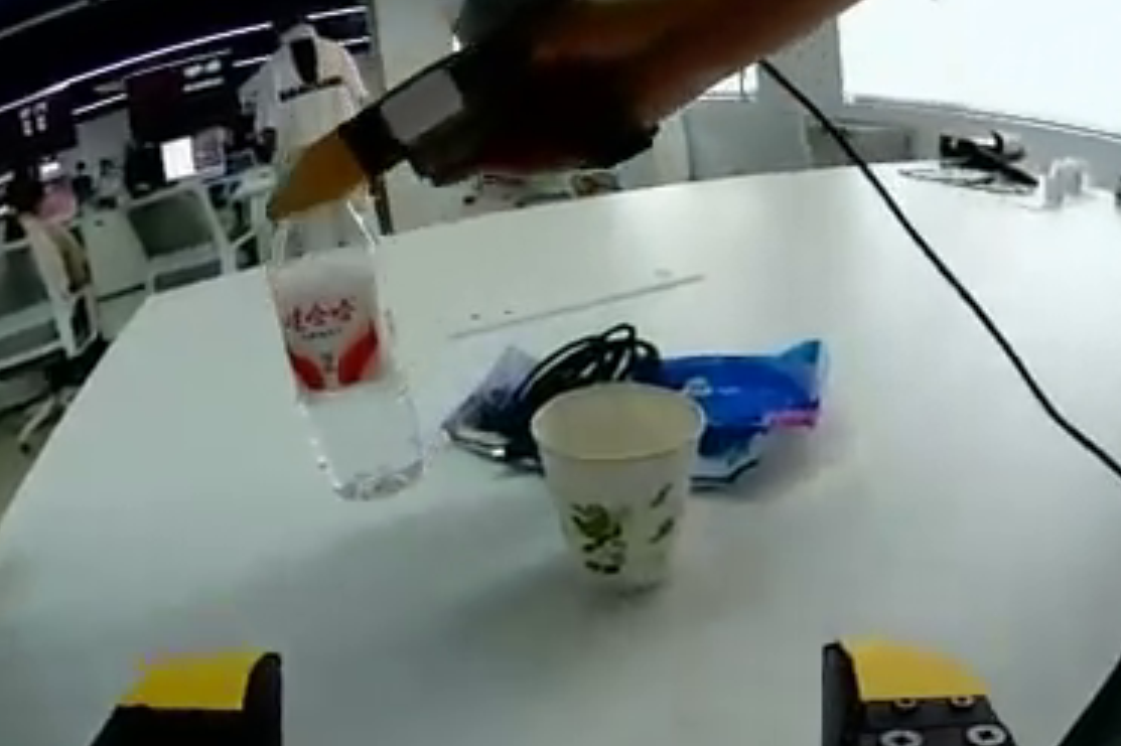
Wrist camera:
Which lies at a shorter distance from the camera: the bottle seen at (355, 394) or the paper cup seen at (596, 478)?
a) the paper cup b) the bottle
a)
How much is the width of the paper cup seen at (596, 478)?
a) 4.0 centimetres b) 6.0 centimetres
b)
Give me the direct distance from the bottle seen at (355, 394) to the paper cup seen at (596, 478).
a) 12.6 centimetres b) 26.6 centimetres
a)
